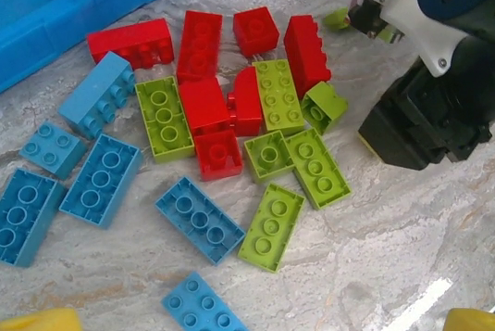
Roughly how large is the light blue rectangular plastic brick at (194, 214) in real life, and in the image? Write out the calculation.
Real size ≈ 6.4 cm
Opposite edges: (169, 189), (232, 250)
Apparent size = sqrt((232 - 169)^2 + (250 - 189)^2) = 88 px
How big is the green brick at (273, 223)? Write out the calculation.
Real size ≈ 6.4 cm
Opposite edges: (256, 264), (288, 190)
Apparent size = sqrt((288 - 256)^2 + (264 - 190)^2) = 81 px
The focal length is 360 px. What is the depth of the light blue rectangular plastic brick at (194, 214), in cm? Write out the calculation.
Depth = focal length * real size / apparent size = 360 * 6.4 / 88 = 26.2 cm
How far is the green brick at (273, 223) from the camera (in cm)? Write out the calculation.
Depth = focal length * real size / apparent size = 360 * 6.4 / 81 = 28.4 cm
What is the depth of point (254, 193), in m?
0.296
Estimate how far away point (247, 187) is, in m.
0.296
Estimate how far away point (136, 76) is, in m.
0.311
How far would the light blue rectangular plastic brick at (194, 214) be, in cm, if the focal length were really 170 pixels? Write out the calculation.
Depth = focal length * real size / apparent size = 170 * 6.4 / 88 = 12.4 cm
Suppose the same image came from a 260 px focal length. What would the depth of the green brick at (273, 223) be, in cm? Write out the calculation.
Depth = focal length * real size / apparent size = 260 * 6.4 / 81 = 20.5 cm
